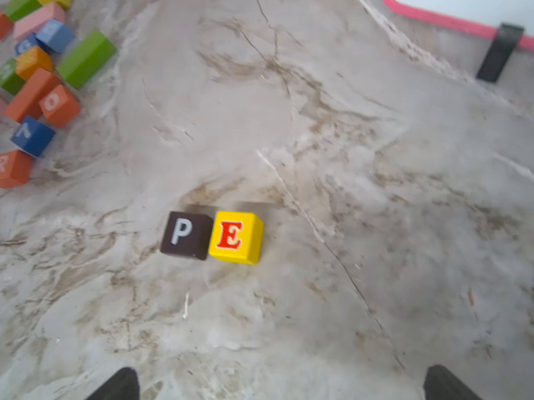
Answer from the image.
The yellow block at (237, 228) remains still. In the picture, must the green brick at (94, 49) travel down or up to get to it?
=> Down
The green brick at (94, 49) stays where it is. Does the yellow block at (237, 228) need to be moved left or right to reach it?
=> Left
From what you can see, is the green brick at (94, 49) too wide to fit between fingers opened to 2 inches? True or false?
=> False
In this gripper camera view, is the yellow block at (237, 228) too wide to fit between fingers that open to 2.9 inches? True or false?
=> False
